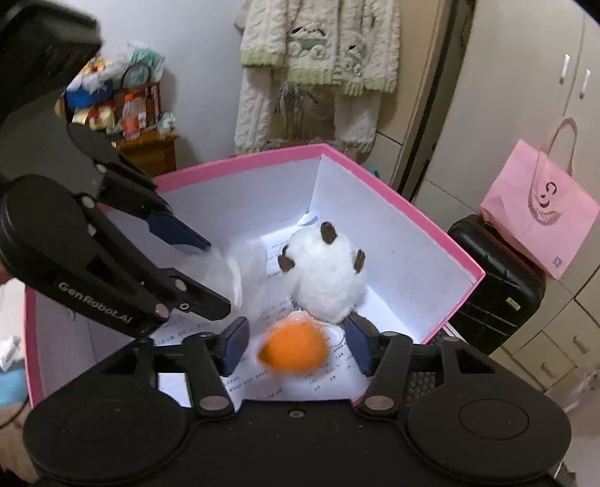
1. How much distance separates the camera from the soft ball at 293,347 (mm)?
144
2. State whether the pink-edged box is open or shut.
The pink-edged box is open.
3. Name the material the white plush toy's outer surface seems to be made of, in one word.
Fur
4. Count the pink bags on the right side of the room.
There is one pink bag.
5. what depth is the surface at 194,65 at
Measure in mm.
1031
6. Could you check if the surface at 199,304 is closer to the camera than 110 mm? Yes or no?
No.
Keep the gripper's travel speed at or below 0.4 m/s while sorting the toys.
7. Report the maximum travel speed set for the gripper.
0.4 m/s
